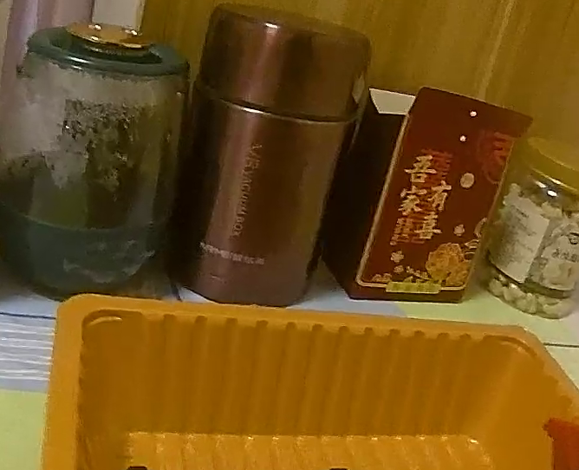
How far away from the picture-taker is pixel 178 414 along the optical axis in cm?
31.8

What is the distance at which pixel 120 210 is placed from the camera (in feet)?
1.263

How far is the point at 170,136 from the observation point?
0.394 meters

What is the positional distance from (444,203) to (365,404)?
0.193 m

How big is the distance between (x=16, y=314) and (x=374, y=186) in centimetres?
26.2

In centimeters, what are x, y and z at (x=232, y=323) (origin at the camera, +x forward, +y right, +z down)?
(31.6, -2.8, 4.3)

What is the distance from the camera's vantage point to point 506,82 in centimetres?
56.4

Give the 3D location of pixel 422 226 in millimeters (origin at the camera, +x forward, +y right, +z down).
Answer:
(485, 101, -8)

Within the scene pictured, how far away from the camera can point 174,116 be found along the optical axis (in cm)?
39.0

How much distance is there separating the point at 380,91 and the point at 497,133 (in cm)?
9.3

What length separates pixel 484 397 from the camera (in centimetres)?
36.7

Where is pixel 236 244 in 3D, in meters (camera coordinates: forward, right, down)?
(0.435, -0.036, 0.006)

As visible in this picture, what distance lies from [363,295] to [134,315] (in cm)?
23.7

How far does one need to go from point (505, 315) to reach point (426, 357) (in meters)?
0.218

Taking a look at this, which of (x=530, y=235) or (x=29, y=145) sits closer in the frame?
(x=29, y=145)

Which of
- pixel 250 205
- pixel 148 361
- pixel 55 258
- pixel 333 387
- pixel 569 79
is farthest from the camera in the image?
pixel 569 79

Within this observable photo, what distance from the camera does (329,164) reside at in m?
0.439

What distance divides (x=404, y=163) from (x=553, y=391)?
19.3cm

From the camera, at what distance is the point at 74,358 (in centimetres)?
25.8

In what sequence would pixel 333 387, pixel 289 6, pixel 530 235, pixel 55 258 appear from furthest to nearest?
pixel 530 235, pixel 289 6, pixel 55 258, pixel 333 387

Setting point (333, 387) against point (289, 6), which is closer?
point (333, 387)

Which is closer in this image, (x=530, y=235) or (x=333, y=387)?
(x=333, y=387)

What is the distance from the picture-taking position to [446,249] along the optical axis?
0.502 meters
